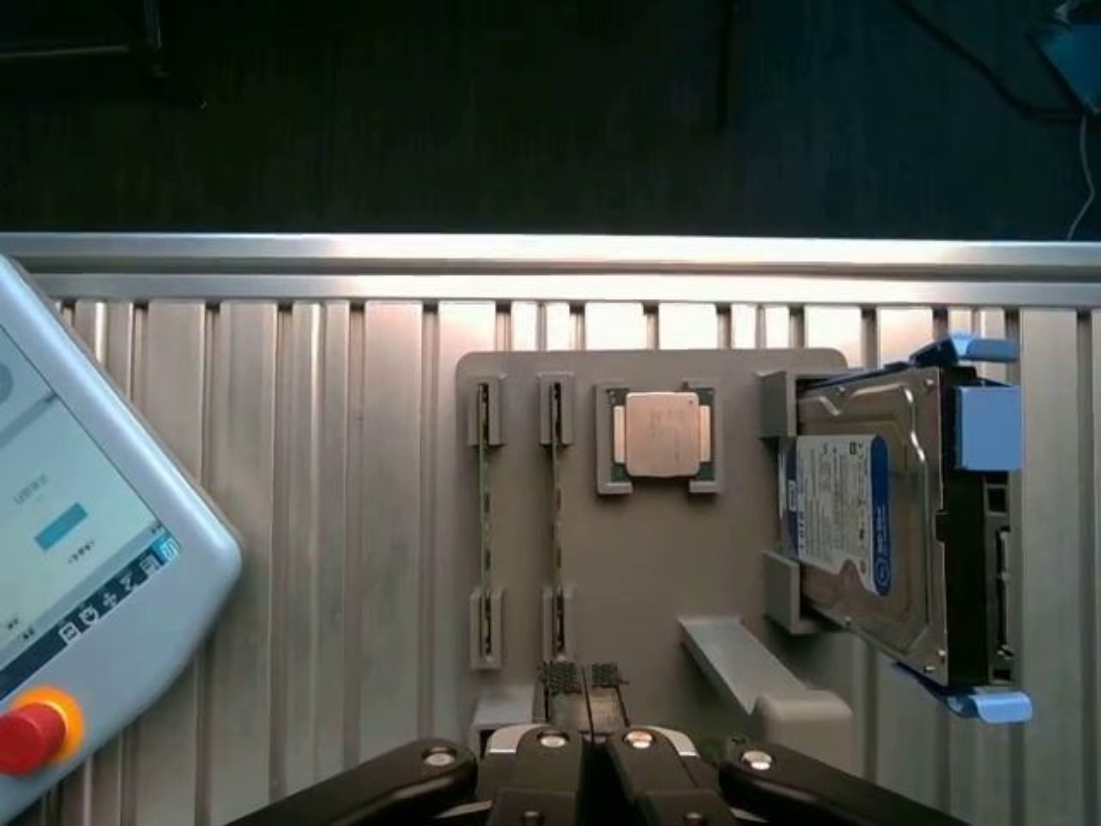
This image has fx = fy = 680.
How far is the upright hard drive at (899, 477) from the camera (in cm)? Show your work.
True size ≈ 10.2 cm
Endpoints: (899, 369), (899, 661)
Apparent size = 661 - 369 = 292 px
Depth = focal length · true size / apparent size = 680 · 10.2 / 292 = 23.8 cm
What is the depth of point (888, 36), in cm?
124.6
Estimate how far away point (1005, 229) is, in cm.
122.5
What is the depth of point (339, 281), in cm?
37.0
